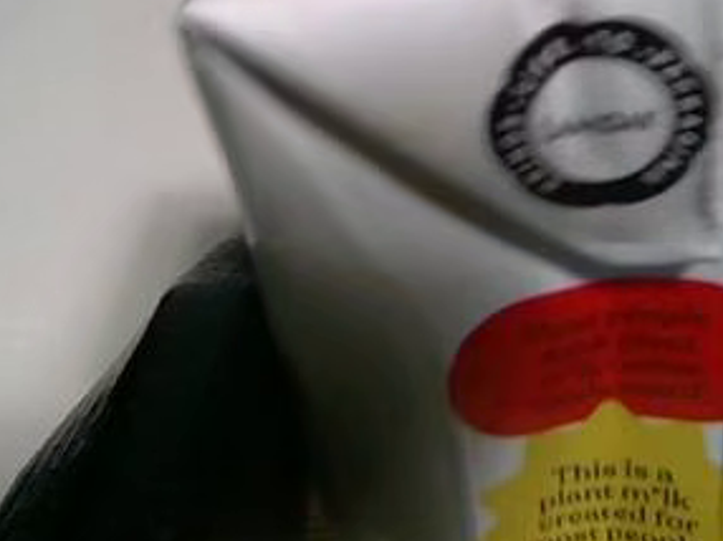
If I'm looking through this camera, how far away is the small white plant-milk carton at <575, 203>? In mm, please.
~59 millimetres.
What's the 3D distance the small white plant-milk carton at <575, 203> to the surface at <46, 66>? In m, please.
~0.193 metres.
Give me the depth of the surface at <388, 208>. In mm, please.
~61 millimetres.
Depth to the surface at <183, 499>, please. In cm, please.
~6.4 centimetres.
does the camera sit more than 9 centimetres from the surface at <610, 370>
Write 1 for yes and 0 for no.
0
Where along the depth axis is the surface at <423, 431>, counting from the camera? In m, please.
~0.070 metres.
